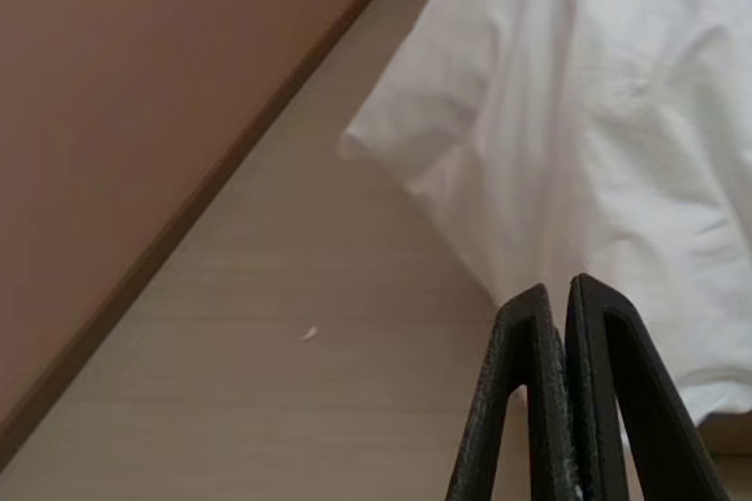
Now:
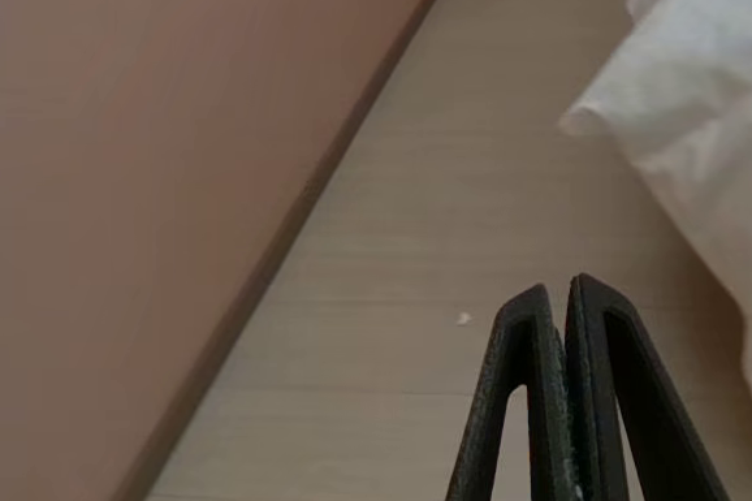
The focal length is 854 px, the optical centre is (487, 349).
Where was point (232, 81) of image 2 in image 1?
[86, 102]
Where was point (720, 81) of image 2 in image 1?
[451, 108]
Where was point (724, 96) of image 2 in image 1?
[459, 123]
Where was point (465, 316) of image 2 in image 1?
[312, 331]
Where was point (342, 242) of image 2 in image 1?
[215, 257]
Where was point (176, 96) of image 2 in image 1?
[12, 120]
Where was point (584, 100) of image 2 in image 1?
[351, 126]
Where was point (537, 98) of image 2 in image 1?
hidden
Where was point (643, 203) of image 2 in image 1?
hidden
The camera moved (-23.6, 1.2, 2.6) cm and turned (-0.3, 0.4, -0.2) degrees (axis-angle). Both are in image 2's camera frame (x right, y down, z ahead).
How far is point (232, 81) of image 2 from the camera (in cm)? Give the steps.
In image 1: (86, 102)
Lens distortion: small
Corrected for the turn = (86, 102) rotated by (0.3, -0.4, 0.2) degrees = (79, 95)
Shift in x = 79 - 232 = -153 px
Pixels from centre = 79 - 487 = -408 px
Depth = (focal length * move right - pixels from centre * move ahead) / shift = (854 * (-23.6) - (-408) * 2.6) / (-153) = (-20154.4 - (-1060.8)) / (-153) = -19093.6 / (-153) = 124.8 cm
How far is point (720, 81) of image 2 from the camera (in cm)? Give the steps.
In image 1: (451, 108)
Lens distortion: small
Corrected for the turn = (451, 108) rotated by (0.3, -0.4, 0.2) degrees = (446, 103)
Shift in x = 446 - 720 = -274 px
Pixels from centre = 446 - 487 = -41 px
Depth = (focal length * move right - pixels from centre * move ahead) / shift = (854 * (-23.6) - (-41) * 2.6) / (-274) = (-20154.4 - (-106.6)) / (-274) = -20047.8 / (-274) = 73.2 cm
